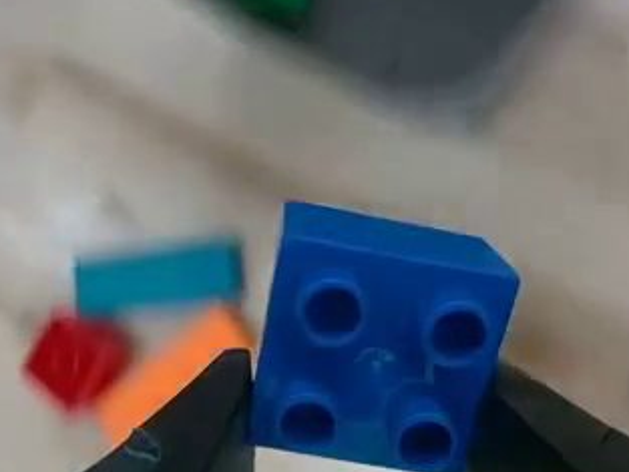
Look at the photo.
**Question:** Someone ordered these by distance from the lens, farthest first: the blue block at pixel (x=392, y=292), then the orange bar at pixel (x=151, y=384). Is that wrong or correct? Answer in JSON.
**Answer:** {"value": "wrong"}

**Question:** Suppose the robot spins its wrist half a turn around the camera's viewing axis. Would the blue block at pixel (x=392, y=292) then appear right or left of the red cube at pixel (x=79, y=354)? Answer in JSON.
**Answer:** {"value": "left"}

**Question:** Reading the photo as a north-up map, which of the orange bar at pixel (x=151, y=384) or the blue block at pixel (x=392, y=292) would you reach first when walking in from its southern edge? Answer in JSON.
**Answer:** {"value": "the orange bar"}

**Question:** If the blue block at pixel (x=392, y=292) slid into the red cube at pixel (x=79, y=354), which way would the red cube at pixel (x=79, y=354) get knocked from the camera's view, left or right? Answer in JSON.
**Answer:** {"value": "left"}

**Question:** Say someone nudges the orange bar at pixel (x=151, y=384) straight toward the middle of the picture. Would it slide left or right? Answer in JSON.
**Answer:** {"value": "right"}

**Question:** Where, right or left, would the orange bar at pixel (x=151, y=384) be in a top-bottom flipped copy of the picture? Answer in JSON.
**Answer:** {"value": "left"}

